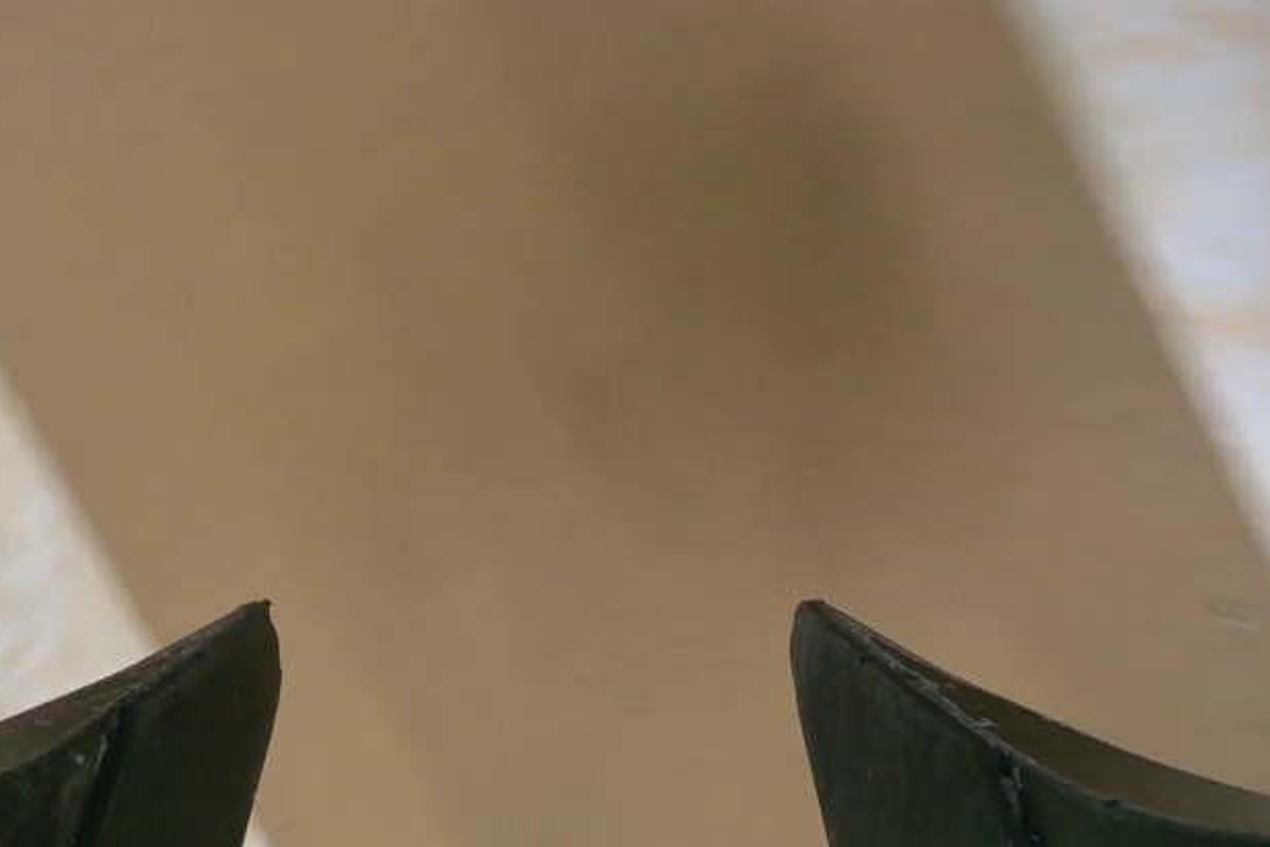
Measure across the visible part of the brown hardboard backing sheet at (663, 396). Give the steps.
Physical size ≈ 24.4 cm
Endpoints: (260, 595), (1082, 190)
Size in the image = √((1082 - 260)² + (595 - 190)²) = 916 px
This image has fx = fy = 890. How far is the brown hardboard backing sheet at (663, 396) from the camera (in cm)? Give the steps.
Depth = focal length · physical size / size in the image = 890 · 24.4 / 916 = 23.7 cm
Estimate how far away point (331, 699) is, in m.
0.283
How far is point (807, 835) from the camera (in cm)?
23.7
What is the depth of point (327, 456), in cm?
25.8
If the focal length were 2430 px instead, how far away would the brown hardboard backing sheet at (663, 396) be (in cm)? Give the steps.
Depth = focal length · physical size / size in the image = 2430 · 24.4 / 916 = 64.7 cm
